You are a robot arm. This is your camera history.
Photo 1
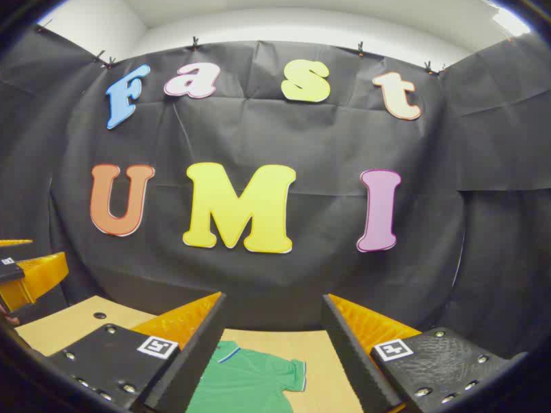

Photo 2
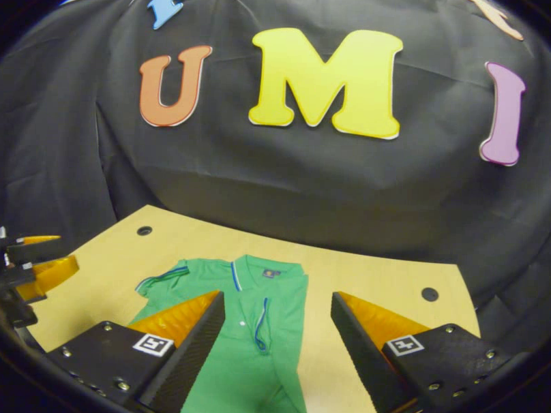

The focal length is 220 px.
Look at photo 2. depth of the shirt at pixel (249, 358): 28 cm
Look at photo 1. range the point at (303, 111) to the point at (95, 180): 89 cm
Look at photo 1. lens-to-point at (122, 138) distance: 68 cm
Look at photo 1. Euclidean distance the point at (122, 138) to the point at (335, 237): 91 cm
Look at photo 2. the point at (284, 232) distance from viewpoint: 63 cm
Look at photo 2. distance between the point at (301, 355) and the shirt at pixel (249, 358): 9 cm
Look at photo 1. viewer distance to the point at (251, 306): 65 cm
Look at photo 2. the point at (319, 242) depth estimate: 61 cm
